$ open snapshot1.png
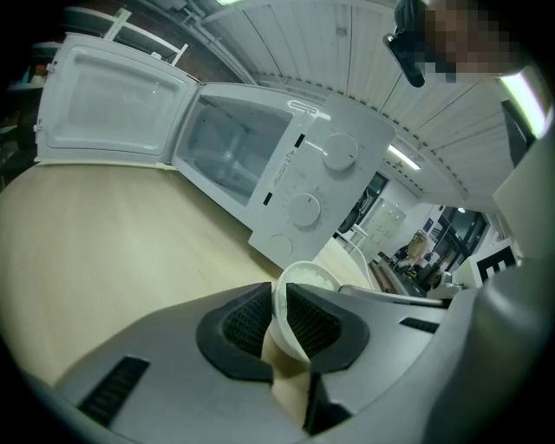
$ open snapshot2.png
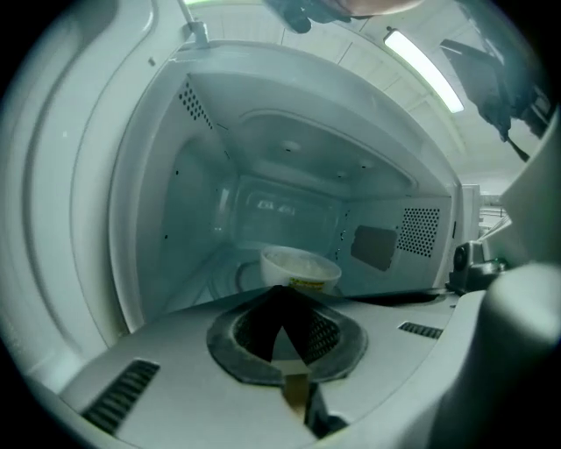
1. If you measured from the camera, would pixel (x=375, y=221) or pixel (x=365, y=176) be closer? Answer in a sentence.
The nearer to the camera, of pixel (x=375, y=221) and pixel (x=365, y=176), is pixel (x=365, y=176).
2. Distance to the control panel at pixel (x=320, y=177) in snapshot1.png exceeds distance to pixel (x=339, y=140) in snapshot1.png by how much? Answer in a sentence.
Along the optical axis, the control panel at pixel (x=320, y=177) in snapshot1.png is offset behind pixel (x=339, y=140) in snapshot1.png by 2.6 centimeters.
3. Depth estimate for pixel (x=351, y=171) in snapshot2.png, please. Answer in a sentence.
The distance from the camera to pixel (x=351, y=171) in snapshot2.png is 17.9 centimeters.
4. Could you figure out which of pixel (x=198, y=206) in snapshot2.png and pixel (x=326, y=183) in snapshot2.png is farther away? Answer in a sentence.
From the camera's viewpoint, the farther of pixel (x=198, y=206) in snapshot2.png and pixel (x=326, y=183) in snapshot2.png is pixel (x=326, y=183) in snapshot2.png.
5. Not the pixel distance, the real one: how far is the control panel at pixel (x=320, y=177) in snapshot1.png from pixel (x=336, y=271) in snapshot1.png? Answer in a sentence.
The real-world distance between the control panel at pixel (x=320, y=177) in snapshot1.png and pixel (x=336, y=271) in snapshot1.png is approximately 26.0 centimeters.
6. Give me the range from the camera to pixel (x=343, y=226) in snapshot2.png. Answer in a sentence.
Along the camera's viewing axis, pixel (x=343, y=226) in snapshot2.png is 31.3 centimeters out.
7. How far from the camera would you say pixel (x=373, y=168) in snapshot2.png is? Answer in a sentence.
The distance from the camera to pixel (x=373, y=168) in snapshot2.png is 15.1 centimeters.
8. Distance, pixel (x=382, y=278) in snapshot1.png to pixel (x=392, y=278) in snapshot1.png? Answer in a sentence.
Measured point to point, pixel (x=382, y=278) in snapshot1.png and pixel (x=392, y=278) in snapshot1.png are 41.2 centimeters apart.
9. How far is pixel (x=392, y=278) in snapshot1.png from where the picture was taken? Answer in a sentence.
The depth of pixel (x=392, y=278) in snapshot1.png is 253.3 centimeters.
